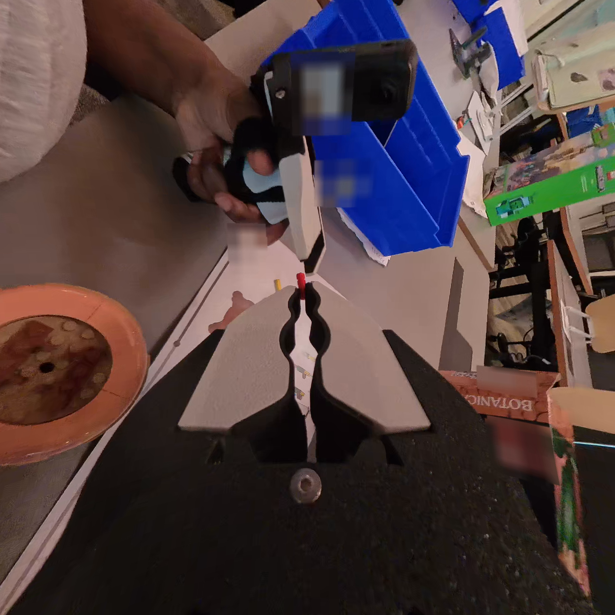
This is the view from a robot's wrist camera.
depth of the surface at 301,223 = 140 mm.
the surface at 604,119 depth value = 4004 mm.
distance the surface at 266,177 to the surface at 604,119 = 6655 mm.
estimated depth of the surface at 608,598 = 201 mm.
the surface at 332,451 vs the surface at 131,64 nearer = The surface at 131,64.
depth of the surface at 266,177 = 157 mm.
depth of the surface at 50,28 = 125 mm.
